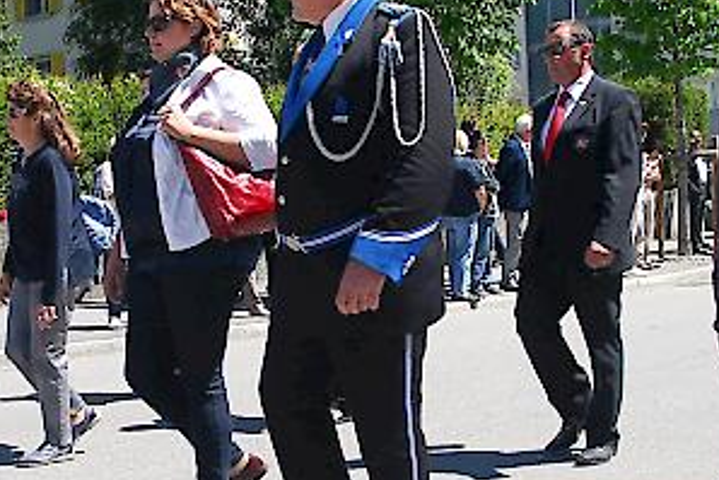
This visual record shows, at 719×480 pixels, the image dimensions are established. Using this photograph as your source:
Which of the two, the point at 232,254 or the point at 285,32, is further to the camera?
the point at 285,32

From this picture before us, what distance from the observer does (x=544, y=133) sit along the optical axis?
6.86m

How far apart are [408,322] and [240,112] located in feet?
4.39

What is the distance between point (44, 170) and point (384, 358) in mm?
3105

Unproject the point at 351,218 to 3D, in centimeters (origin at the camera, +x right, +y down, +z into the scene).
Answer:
(-3, -7, 430)

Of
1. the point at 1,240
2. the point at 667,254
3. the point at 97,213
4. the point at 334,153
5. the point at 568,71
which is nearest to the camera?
the point at 334,153

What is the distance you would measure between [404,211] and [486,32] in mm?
20405

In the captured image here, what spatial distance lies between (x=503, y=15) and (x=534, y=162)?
1832cm

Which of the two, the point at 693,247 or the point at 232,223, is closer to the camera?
the point at 232,223

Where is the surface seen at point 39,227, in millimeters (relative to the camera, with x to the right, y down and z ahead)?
(-1575, -60, 6877)

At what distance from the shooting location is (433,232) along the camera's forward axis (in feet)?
14.0

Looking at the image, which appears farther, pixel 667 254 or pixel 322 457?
pixel 667 254

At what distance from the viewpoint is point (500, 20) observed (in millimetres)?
24802

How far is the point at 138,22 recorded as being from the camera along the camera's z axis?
28.4 metres

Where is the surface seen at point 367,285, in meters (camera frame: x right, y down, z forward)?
(0.02, 0.13, 4.14)

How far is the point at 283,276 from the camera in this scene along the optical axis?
175 inches

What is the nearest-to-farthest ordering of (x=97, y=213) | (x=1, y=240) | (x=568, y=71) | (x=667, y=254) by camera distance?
(x=568, y=71)
(x=97, y=213)
(x=1, y=240)
(x=667, y=254)

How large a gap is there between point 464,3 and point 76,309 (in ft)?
31.1

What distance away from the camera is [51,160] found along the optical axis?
271 inches

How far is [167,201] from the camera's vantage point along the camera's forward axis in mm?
5180

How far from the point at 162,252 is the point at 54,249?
1.71 m

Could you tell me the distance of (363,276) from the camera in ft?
13.6
